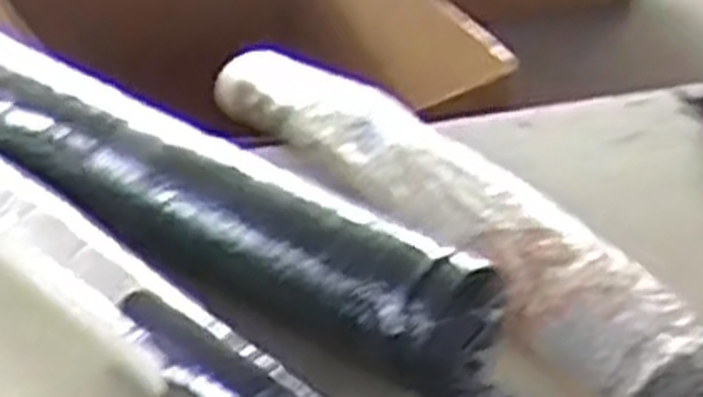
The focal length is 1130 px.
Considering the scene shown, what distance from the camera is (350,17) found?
2239mm

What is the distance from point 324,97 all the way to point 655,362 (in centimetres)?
55.0

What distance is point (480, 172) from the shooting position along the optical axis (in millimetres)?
1197

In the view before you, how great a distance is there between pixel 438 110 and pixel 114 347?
1.23 meters

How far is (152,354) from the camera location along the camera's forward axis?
0.88m

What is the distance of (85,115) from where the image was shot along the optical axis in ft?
3.64

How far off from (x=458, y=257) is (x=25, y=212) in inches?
16.06

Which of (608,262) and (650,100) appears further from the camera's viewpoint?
(650,100)

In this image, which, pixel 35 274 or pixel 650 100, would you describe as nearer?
pixel 35 274

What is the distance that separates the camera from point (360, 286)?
0.93 meters

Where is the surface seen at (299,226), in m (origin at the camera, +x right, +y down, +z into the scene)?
(-0.045, 0.024, 0.970)

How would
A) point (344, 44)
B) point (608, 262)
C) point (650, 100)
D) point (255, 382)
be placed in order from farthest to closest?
point (344, 44) → point (650, 100) → point (608, 262) → point (255, 382)

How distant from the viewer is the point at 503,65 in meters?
1.77

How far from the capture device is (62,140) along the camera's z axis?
1.10m

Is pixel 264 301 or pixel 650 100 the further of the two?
pixel 650 100

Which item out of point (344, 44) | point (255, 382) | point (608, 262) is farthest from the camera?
point (344, 44)

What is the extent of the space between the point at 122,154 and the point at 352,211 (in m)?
0.24

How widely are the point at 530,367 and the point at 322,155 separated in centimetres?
40.9

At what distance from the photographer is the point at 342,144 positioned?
1.26 m

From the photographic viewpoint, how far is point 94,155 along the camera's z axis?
3.648 feet

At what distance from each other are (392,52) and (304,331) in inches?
49.52

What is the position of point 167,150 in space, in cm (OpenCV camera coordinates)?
(-17.5, -4.5, 107.4)

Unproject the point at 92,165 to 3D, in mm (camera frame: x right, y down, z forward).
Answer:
(-255, -32, 1111)
